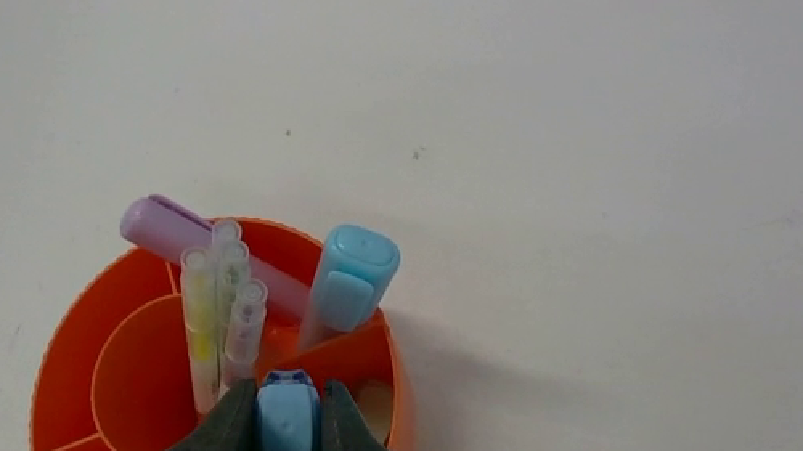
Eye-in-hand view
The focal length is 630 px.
checking depth order, the pink highlighter at column 159, row 225 or the blue highlighter at column 358, row 264 nearer the camera? Tell me briefly. It looks like the blue highlighter is nearer.
To pick up the blue highlighter at column 358, row 264, how wide is it across? In inches, please. Tell me briefly. 0.8 in or so.
